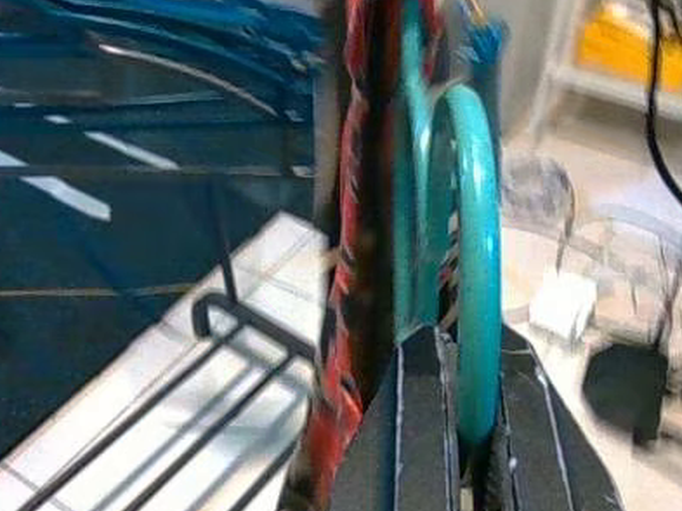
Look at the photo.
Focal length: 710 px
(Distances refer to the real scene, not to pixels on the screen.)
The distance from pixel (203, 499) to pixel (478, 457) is 97.7 cm.
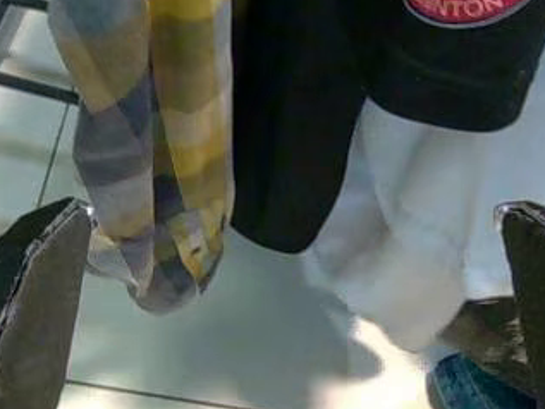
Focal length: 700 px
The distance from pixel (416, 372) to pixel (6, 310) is 76.2 cm.
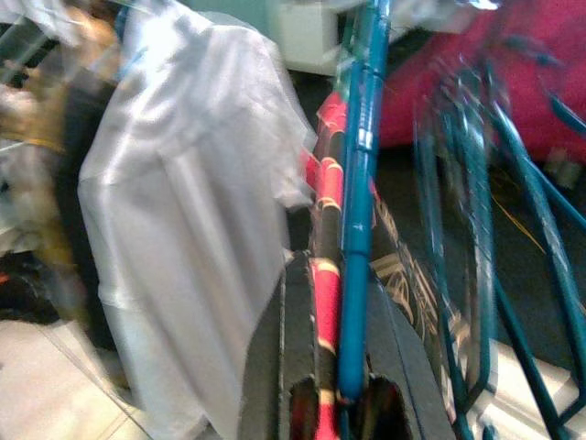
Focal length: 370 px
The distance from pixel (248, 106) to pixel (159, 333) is 30.0 cm.
